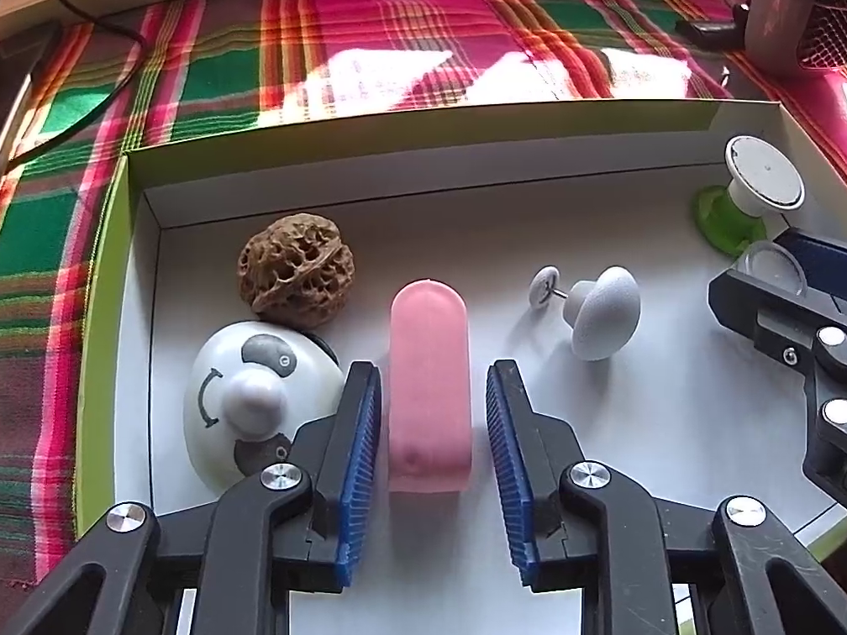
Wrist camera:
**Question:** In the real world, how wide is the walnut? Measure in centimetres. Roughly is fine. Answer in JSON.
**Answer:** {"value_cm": 3}

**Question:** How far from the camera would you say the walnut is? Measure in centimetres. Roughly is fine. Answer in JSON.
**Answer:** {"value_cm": 12}

